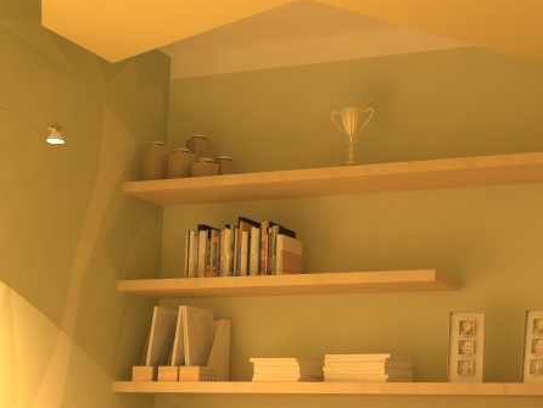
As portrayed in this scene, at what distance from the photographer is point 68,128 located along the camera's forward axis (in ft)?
13.7

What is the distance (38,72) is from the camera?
4037 millimetres

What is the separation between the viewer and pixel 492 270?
400 centimetres

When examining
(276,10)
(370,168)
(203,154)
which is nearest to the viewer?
(370,168)

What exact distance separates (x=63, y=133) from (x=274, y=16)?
93 cm

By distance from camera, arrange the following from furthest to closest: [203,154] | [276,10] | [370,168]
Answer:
[203,154] → [276,10] → [370,168]

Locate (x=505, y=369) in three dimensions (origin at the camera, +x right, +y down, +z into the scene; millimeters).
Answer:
(864, 611, 3902)

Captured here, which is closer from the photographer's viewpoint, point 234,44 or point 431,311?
point 431,311

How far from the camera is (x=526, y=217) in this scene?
13.0ft

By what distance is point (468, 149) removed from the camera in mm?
4137

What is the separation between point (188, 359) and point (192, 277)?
0.33 m

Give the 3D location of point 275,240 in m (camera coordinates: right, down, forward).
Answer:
(0.02, 0.14, 4.18)

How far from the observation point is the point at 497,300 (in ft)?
13.0

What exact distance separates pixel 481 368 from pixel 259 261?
97 cm

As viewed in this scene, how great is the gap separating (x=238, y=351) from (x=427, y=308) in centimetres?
83

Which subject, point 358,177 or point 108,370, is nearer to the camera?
point 358,177

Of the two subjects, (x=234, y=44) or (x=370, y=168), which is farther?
(x=234, y=44)

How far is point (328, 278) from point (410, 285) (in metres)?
0.31

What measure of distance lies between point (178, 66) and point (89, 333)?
1292 mm

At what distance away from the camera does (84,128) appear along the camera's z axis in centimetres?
426

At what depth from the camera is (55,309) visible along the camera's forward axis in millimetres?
4023

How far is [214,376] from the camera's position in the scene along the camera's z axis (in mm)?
4369

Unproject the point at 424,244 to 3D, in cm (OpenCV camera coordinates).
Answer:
(59, 15, 414)
